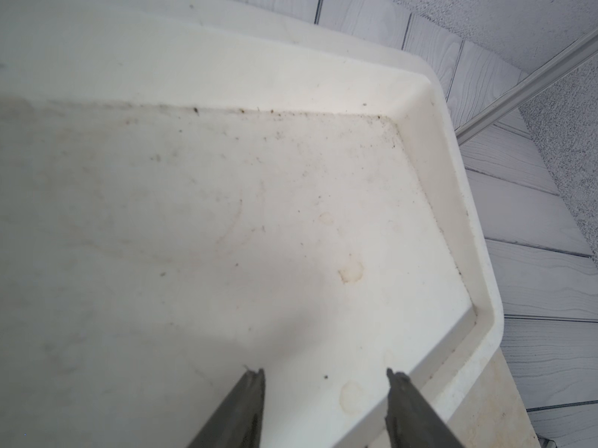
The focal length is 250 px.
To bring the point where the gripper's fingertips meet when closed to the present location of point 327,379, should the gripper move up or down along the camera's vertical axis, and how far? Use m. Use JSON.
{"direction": "down", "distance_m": 0.024}

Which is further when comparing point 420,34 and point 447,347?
point 420,34

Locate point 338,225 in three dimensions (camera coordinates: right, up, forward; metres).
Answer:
(0.024, -0.001, 0.150)

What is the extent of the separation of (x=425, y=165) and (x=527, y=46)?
41.2cm

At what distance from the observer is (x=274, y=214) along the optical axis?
0.13 metres

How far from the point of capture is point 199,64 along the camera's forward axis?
110 millimetres

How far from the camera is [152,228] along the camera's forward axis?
10.6cm

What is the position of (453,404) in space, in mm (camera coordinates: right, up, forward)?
(95, -103, 144)

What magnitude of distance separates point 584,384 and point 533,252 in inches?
10.75

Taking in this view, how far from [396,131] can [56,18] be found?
7.61 inches

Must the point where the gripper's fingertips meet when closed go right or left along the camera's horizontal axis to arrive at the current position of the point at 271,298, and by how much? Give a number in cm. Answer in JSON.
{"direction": "left", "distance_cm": 1.9}

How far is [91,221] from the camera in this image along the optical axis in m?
0.10

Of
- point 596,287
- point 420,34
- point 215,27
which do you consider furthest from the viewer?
point 596,287

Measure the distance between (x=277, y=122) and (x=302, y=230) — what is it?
60 millimetres

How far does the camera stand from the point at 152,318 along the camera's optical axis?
10.1 centimetres

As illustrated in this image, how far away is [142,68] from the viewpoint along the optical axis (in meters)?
0.10

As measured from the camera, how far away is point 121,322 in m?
0.10

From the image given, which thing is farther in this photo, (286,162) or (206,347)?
(286,162)

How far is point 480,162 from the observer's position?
0.58 meters

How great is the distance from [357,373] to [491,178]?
2.049 feet

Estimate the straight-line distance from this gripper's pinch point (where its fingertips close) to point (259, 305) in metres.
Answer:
0.04

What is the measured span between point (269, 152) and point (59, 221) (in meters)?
0.09

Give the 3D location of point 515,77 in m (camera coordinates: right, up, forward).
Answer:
(0.418, 0.265, 0.470)

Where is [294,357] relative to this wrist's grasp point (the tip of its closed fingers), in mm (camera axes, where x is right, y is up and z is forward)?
(-8, -10, 33)

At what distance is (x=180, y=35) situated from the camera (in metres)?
0.10

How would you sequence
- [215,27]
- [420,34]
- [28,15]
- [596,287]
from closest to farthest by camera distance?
[28,15] → [215,27] → [420,34] → [596,287]

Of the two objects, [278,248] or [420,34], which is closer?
[278,248]
